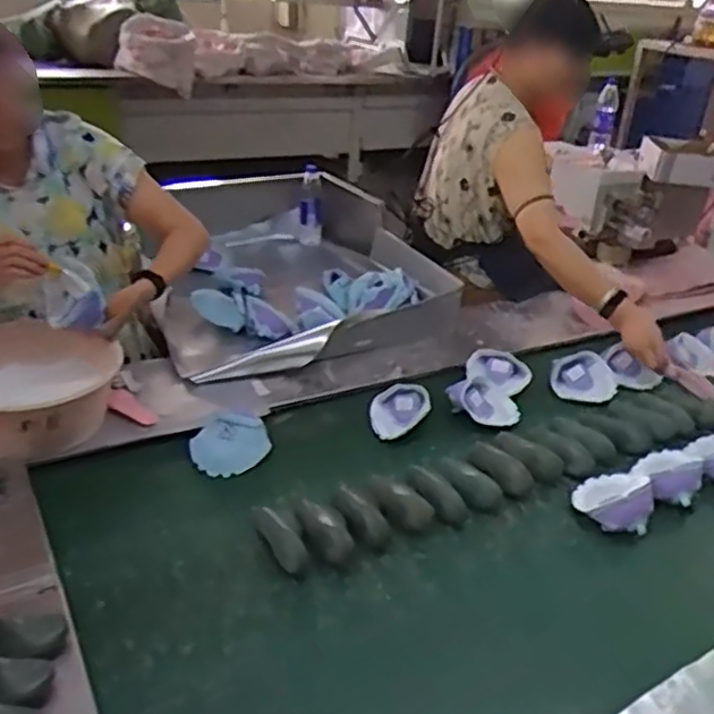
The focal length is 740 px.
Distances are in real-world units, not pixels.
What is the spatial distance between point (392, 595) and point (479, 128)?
1.153m

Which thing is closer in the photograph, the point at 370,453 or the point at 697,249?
the point at 370,453

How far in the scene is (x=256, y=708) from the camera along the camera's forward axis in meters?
0.923

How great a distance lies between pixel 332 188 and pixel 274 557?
1.334 meters

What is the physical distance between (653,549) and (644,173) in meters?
1.392

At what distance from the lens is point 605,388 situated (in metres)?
1.600

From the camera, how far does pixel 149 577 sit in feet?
3.563

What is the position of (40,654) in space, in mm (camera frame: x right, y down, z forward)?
(-379, 356, 884)

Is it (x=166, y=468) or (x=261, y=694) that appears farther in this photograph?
(x=166, y=468)

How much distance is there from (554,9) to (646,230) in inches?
32.85

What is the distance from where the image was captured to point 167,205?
1.520 m

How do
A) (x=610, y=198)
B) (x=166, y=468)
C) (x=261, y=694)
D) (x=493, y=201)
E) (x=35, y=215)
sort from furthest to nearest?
1. (x=610, y=198)
2. (x=493, y=201)
3. (x=35, y=215)
4. (x=166, y=468)
5. (x=261, y=694)

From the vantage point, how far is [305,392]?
1.524m

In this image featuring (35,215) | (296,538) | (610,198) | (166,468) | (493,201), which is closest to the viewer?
(296,538)

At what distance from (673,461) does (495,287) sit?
803mm

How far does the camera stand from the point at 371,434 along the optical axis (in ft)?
4.682

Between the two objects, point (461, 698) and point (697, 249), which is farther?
point (697, 249)

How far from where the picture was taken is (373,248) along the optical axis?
6.751 ft

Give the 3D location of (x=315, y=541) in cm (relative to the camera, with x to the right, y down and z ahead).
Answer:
(-6.2, 27.8, 111.6)

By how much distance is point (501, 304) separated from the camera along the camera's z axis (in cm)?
201.6

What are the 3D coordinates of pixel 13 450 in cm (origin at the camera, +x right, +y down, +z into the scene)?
(-58.6, 15.9, 126.0)

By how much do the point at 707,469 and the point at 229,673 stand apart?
35.27 inches

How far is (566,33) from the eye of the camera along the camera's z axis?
1650 millimetres
